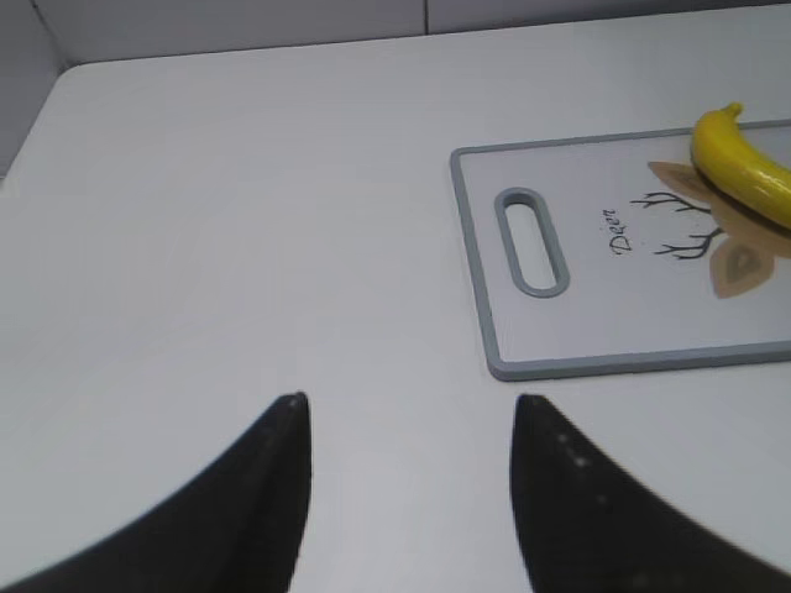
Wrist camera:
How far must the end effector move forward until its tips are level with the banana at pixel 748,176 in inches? 13 in
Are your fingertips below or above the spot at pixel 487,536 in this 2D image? above
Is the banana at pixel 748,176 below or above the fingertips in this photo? above
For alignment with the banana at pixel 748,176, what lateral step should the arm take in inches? 10 in right
